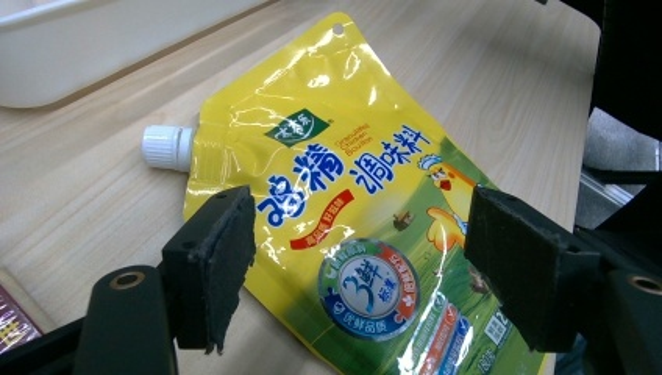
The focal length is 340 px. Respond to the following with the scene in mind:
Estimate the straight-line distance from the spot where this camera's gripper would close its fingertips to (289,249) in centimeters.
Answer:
4.6

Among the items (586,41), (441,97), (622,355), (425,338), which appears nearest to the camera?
(622,355)

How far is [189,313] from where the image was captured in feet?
0.223

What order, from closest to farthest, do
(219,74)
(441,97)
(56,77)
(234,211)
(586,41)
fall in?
(234,211), (56,77), (219,74), (441,97), (586,41)

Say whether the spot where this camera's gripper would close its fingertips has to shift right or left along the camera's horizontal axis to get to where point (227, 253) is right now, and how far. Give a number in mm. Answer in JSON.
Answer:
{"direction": "left", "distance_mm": 33}

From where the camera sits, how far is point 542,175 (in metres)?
0.237

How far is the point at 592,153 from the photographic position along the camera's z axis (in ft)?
4.304

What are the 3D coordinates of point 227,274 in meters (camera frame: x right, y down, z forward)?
(-0.024, 0.020, 0.078)

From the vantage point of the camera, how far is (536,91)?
29.4 centimetres

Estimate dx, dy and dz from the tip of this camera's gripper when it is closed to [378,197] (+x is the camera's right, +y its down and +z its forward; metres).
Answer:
(0.013, -0.003, 0.049)

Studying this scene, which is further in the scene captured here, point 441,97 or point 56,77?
point 441,97

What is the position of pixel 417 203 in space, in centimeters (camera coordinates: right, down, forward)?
(4.2, 0.8, 16.4)

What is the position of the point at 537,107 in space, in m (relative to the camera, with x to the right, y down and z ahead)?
(0.173, -0.068, 0.281)

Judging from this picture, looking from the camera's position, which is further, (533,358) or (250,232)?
(533,358)

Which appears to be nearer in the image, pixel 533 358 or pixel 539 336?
pixel 539 336

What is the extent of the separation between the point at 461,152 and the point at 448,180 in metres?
0.038

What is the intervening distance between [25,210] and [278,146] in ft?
0.359

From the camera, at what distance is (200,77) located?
203 millimetres

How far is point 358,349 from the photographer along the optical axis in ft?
0.424

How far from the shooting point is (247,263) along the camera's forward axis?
0.094 metres

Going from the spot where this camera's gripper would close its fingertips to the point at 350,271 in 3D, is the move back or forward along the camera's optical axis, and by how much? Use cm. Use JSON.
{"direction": "forward", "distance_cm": 2.9}

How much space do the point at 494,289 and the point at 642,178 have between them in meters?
1.511

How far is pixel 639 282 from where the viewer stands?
0.204ft

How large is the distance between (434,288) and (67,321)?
0.468 ft

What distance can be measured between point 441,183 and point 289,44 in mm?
117

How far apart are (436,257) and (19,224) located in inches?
6.89

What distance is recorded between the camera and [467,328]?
139 millimetres
